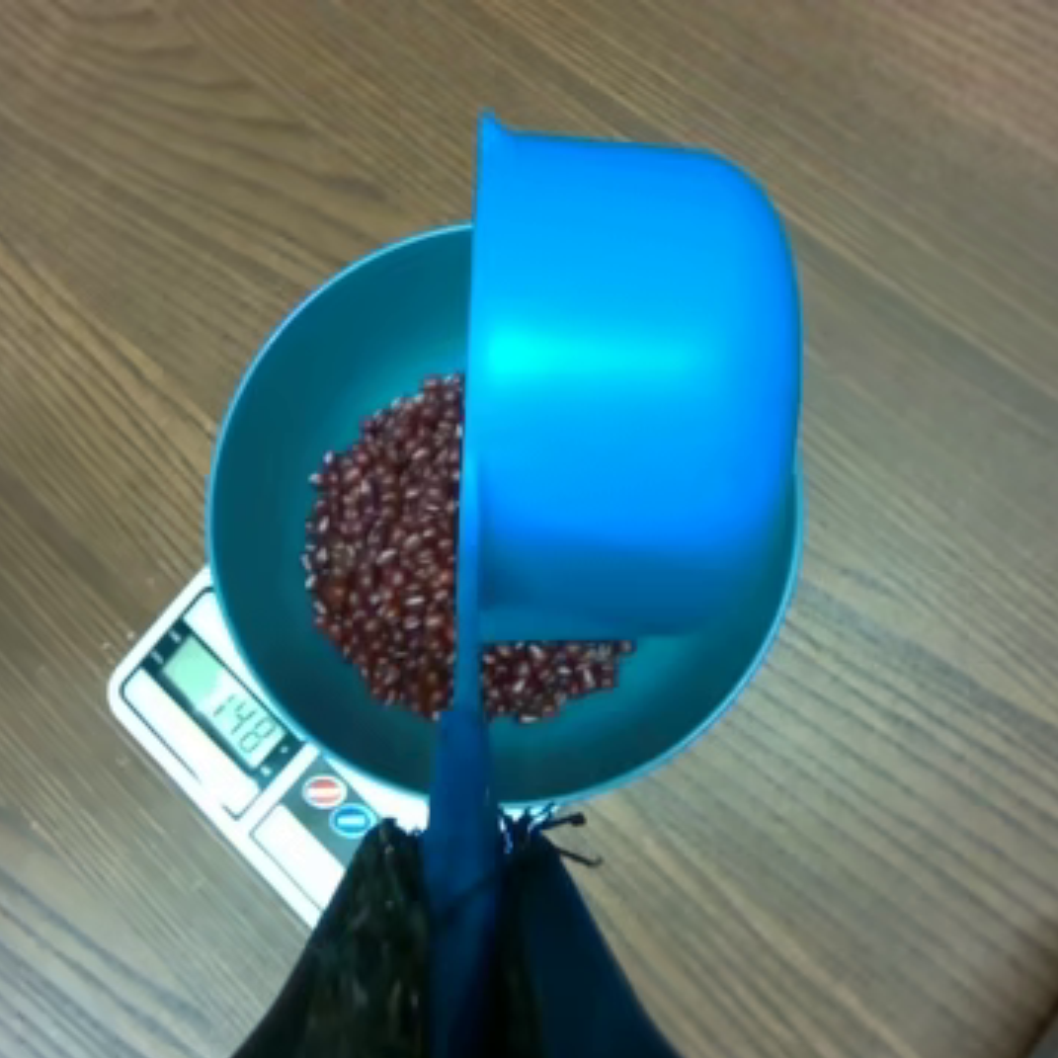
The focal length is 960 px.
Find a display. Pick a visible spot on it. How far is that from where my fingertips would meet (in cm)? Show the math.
Where the fingertips would meet: pixel (484, 881), depth ~ 9.5 cm
Display: pixel (194, 671), depth ~ 35.5 cm
Forward = object depth - fingertip depth = 35.5 - 9.5 = 26.0 cm
Right of the fingertips ~ -10.8 cm
Down from the fingertips ~ 1.8 cm
Distance = sqrt(forward**2 + right**2 + down**2) = sqrt(26.0**2 + (-10.8)**2 + 1.8**2) = 28.2 cm
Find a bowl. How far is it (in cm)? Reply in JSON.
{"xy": [371, 336], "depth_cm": 31.3}
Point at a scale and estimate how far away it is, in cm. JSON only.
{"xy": [294, 810], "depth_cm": 34.1}
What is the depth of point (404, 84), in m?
0.411
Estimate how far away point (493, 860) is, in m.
0.081
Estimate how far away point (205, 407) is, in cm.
39.2
